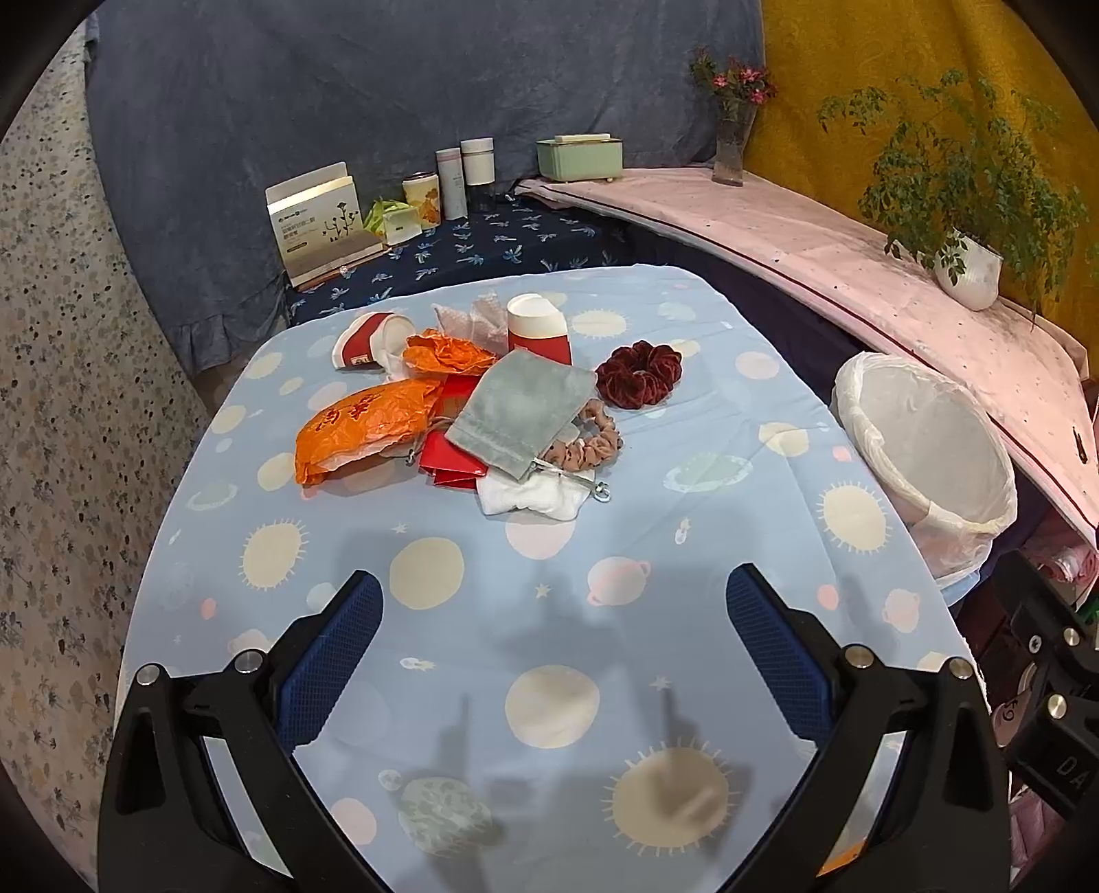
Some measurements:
Query: Could you tell me whether the red-and-white paper cup at (x=536, y=323) would fit into a gap 10cm wide? Reply YES or NO.
Result: YES
Query: Camera distance of the flower vase at (x=734, y=125) in centimeters? Just the number.
Result: 85.8
Query: How far from the camera would you say the red-and-white paper cup at (x=536, y=323) is in centimeters? Just the number.
Result: 30.9
Query: Depth of the orange wrapper at (x=371, y=420) from the viewer in centimeters? Just the number.
Result: 29.4
